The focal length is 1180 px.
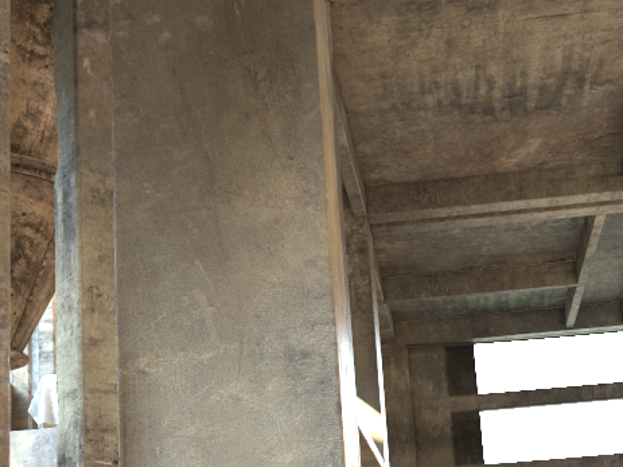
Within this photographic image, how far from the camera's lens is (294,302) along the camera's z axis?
5.83 m

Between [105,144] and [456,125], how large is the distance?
12.0m

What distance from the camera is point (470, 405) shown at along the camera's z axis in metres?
29.2

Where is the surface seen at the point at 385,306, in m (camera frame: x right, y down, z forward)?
(1.67, 1.64, 26.55)

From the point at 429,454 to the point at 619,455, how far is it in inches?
183

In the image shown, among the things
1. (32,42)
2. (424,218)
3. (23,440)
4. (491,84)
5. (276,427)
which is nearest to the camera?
(276,427)

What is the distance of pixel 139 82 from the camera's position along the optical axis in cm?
634

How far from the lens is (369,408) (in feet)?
65.3

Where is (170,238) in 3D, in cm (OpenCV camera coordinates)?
(-71, 3, 603)

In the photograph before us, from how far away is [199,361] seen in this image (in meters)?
5.79

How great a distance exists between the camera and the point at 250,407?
568 cm

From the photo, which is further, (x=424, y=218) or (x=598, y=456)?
(x=598, y=456)

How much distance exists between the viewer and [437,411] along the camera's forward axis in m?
29.2

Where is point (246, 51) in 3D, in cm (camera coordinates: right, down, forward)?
(-33, -93, 632)

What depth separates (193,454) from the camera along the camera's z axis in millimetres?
5643

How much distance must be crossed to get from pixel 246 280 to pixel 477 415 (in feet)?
78.6

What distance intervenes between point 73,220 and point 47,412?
23.7 ft

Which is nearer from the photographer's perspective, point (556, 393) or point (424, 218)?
point (424, 218)

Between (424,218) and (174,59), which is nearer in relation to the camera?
(174,59)

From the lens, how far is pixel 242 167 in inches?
240

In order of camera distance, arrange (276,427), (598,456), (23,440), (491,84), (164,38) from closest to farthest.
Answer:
(276,427), (164,38), (23,440), (491,84), (598,456)

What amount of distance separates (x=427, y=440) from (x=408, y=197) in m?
9.88

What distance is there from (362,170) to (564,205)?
12.5ft
